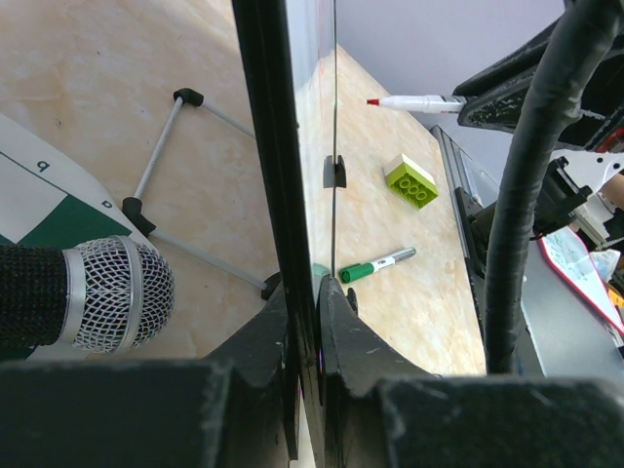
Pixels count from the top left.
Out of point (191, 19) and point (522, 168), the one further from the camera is point (191, 19).
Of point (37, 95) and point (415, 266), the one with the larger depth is point (415, 266).
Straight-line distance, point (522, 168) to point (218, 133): 297 millimetres.
